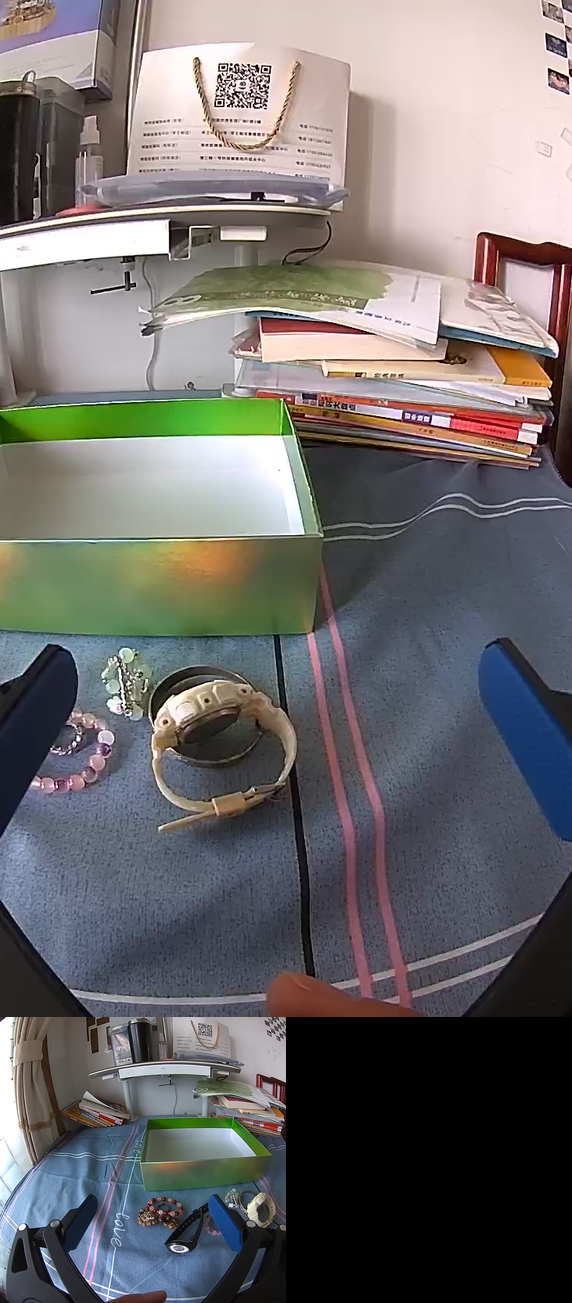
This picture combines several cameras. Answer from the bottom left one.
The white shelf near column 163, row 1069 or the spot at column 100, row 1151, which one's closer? white shelf near column 163, row 1069
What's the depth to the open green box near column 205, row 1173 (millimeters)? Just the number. 223
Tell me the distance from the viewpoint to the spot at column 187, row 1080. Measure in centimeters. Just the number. 51.9
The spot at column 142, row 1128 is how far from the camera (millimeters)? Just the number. 495
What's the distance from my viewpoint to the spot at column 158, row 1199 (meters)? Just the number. 0.244
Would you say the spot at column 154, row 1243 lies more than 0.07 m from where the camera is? Yes.
